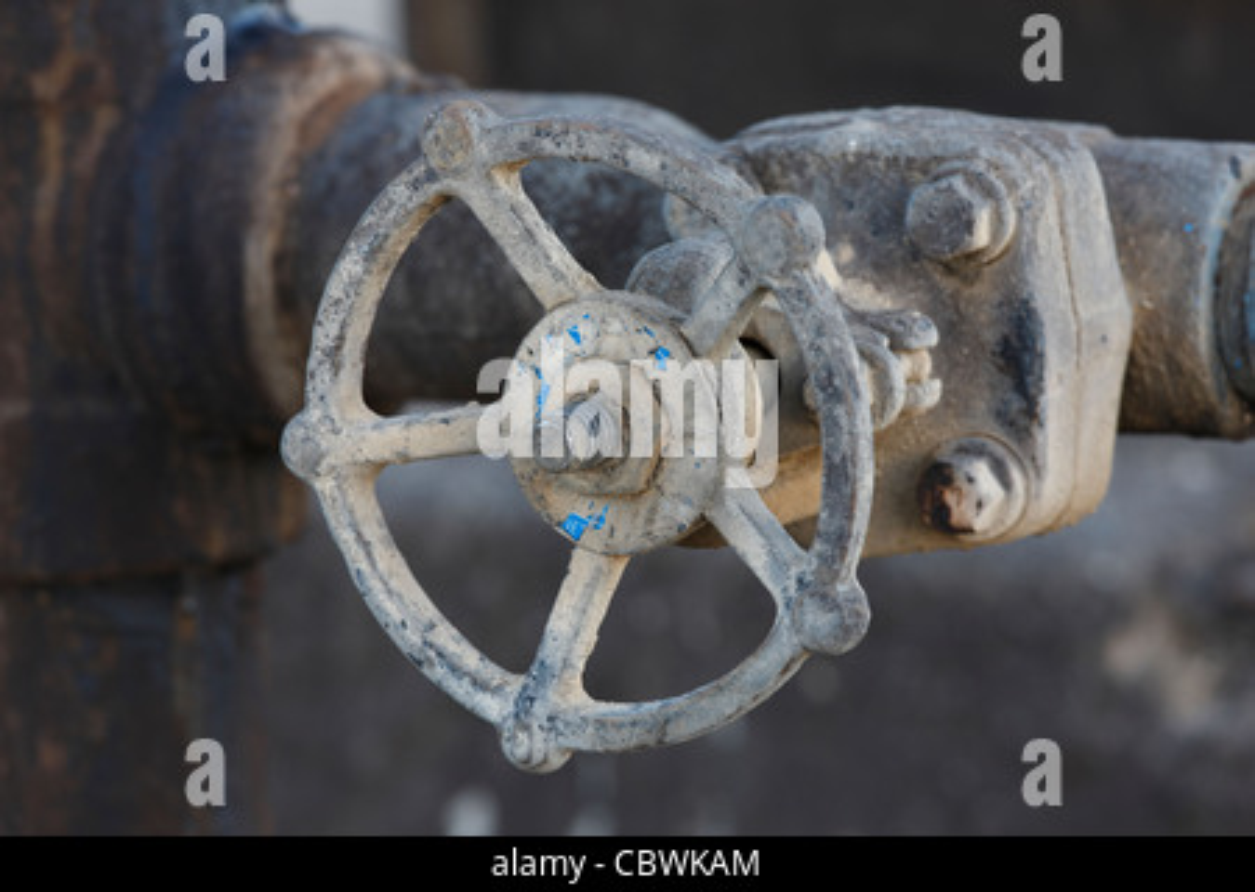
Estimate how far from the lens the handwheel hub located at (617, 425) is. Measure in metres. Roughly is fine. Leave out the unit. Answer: 0.84
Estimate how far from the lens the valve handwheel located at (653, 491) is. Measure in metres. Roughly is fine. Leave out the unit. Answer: 0.85
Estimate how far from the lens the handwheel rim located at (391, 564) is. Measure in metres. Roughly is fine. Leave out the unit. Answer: 0.89
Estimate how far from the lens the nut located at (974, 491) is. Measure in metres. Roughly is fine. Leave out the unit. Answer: 0.90
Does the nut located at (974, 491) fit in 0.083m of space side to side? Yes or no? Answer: yes
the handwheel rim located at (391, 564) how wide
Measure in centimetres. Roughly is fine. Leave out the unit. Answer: 19
